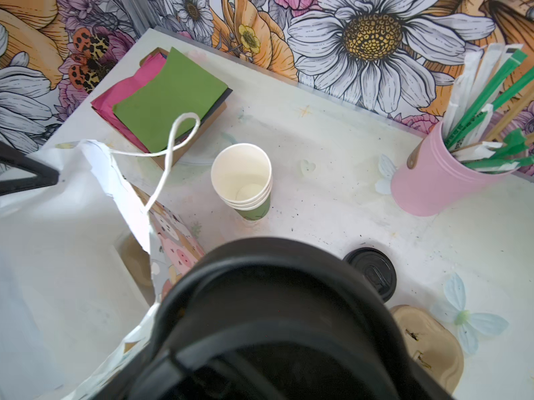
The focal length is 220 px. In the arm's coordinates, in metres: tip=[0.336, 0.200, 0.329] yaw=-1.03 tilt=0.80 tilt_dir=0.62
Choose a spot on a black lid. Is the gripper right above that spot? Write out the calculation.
Black lid: pixel (366, 259)
Going straight down, the gripper lands at: (284, 303)
Offset right in the image: about 0.140 m
Offset up in the image: about 0.065 m
Image right, in the arm's axes = (cos(yaw), sin(yaw)) = (cos(-1.03), sin(-1.03)) = (0.515, -0.857)
Image up, in the arm's axes = (-sin(yaw), cos(yaw)) = (0.857, 0.515)
Move = offset right * image right + offset up * image up = 0.140 * (0.515, -0.857) + 0.065 * (0.857, 0.515) = (0.128, -0.087) m
New position = tip + move = (0.336, 0.200) + (0.128, -0.087) = (0.464, 0.113) m
Distance to move = sqrt(0.128^2 + (-0.087)^2) = 0.155 m
Lined up (within 0.02 m)? 0.155 >= 0.02, so no
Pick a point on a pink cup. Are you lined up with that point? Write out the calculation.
Pink cup: pixel (433, 181)
Going straight down, the gripper lands at: (284, 303)
Offset right in the image: about 0.231 m
Offset up in the image: about 0.165 m
Image right, in the arm's axes = (cos(yaw), sin(yaw)) = (cos(-1.03), sin(-1.03)) = (0.515, -0.857)
Image up, in the arm's axes = (-sin(yaw), cos(yaw)) = (0.857, 0.515)
Move = offset right * image right + offset up * image up = 0.231 * (0.515, -0.857) + 0.165 * (0.857, 0.515) = (0.260, -0.113) m
New position = tip + move = (0.336, 0.200) + (0.260, -0.113) = (0.596, 0.087) m
Distance to move = sqrt(0.260^2 + (-0.113)^2) = 0.283 m
Lined up (within 0.02 m)? 0.283 >= 0.02, so no
